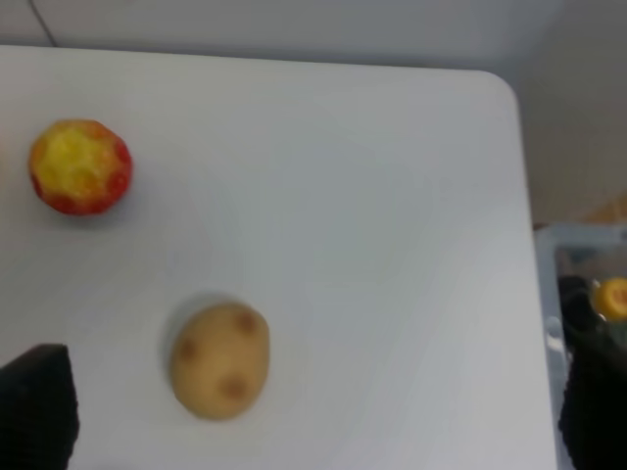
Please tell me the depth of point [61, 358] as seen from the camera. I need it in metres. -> 0.110 m
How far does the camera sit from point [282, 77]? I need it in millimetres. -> 495 mm
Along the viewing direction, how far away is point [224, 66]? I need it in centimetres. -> 49.3 cm
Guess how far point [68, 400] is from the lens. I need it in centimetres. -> 11.3 cm
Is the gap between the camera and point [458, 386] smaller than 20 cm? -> no
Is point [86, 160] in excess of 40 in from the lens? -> no
